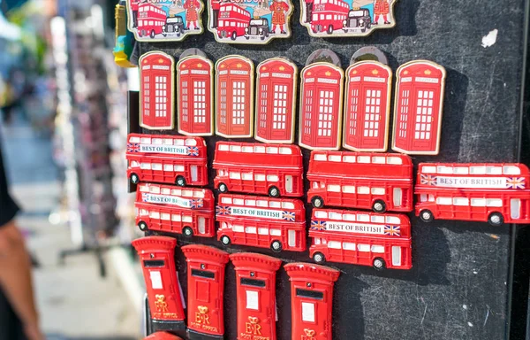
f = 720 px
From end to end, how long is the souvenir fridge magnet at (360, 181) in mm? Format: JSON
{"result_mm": 70}

